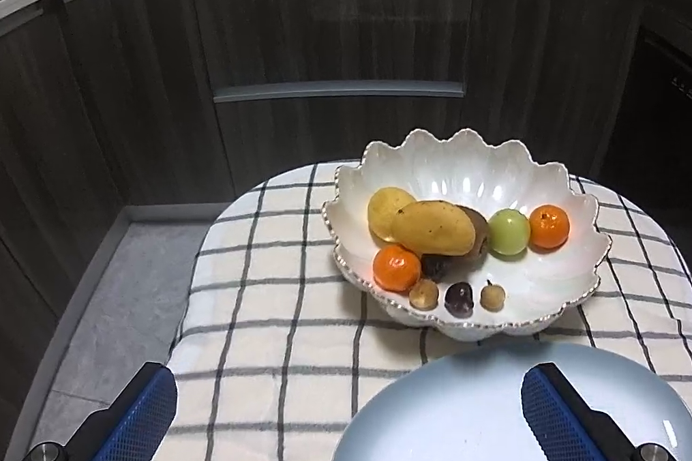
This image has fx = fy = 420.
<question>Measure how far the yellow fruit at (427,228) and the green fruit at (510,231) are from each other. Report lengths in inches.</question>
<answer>The real-world distance between the yellow fruit at (427,228) and the green fruit at (510,231) is approximately 4.0 inches.</answer>
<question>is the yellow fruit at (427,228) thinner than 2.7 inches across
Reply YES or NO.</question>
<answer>YES</answer>
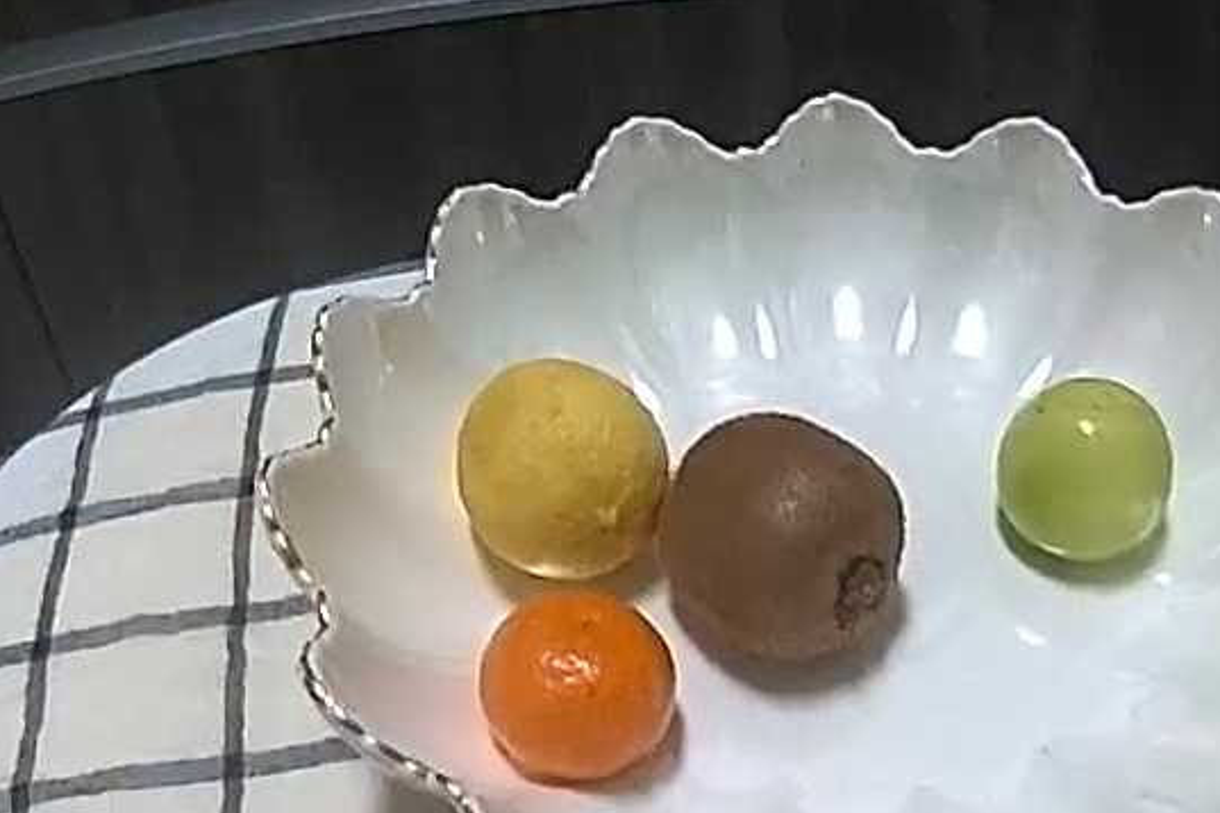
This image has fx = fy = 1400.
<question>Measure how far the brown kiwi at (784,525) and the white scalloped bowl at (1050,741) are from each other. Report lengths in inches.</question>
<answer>The real-world distance between the brown kiwi at (784,525) and the white scalloped bowl at (1050,741) is approximately 3.4 inches.</answer>
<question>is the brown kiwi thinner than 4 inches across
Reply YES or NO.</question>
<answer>YES</answer>
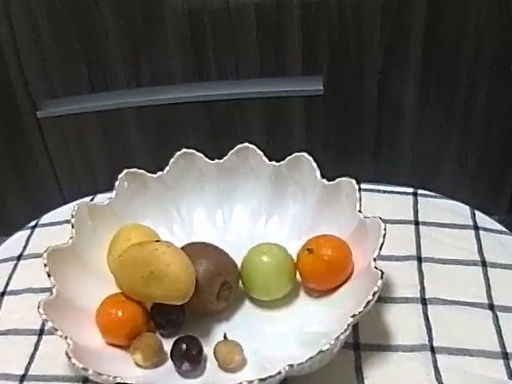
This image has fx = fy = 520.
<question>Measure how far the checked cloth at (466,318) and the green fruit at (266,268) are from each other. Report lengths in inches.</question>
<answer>The real-world distance between the checked cloth at (466,318) and the green fruit at (266,268) is approximately 7.0 inches.</answer>
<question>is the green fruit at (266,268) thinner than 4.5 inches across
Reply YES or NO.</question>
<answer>YES</answer>
